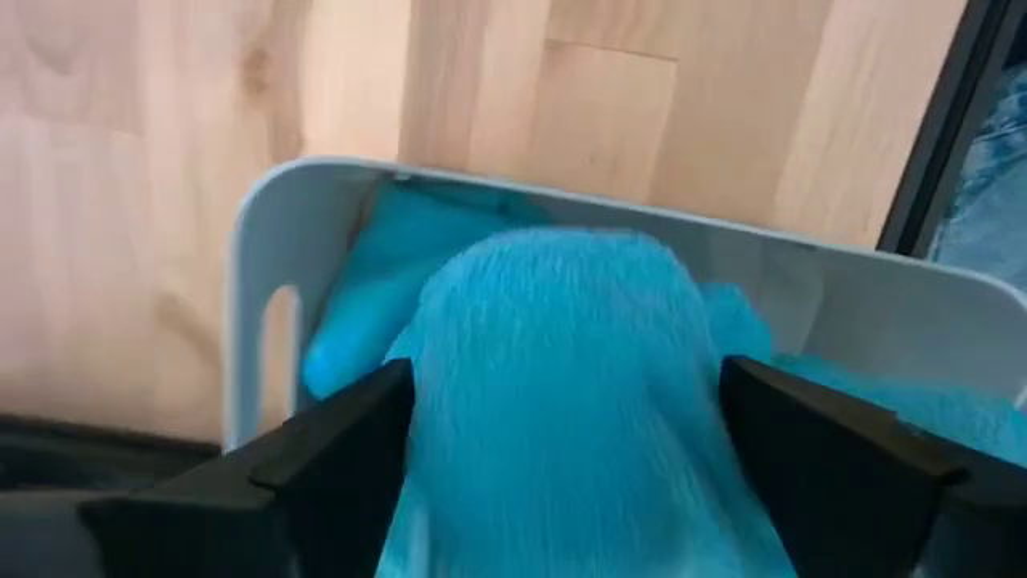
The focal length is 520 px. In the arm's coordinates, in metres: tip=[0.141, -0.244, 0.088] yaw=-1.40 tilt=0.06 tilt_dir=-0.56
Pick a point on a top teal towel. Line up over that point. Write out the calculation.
Top teal towel: at (560, 321)
Where the gripper would land: (566, 384)
Error right in the image ≈ -0.002 m
Error up in the image ≈ 0.017 m
Image right, in the arm's axes = (cos(yaw), sin(yaw)) = (cos(-1.40), sin(-1.40)) = (0.170, -0.985)
Image up, in the arm's axes = (-sin(yaw), cos(yaw)) = (0.985, 0.170)
Move = error right * image right + error up * image up = -0.002 * (0.170, -0.985) + 0.017 * (0.985, 0.170) = (0.016, 0.005) m
Target = tip + move = (0.141, -0.244) + (0.016, 0.005) = (0.157, -0.239) m
Length of the move = sqrt(0.016^2 + 0.005^2) = 0.017 m
Lined up already (within 0.02 m)? 0.017 < 0.02, so yes
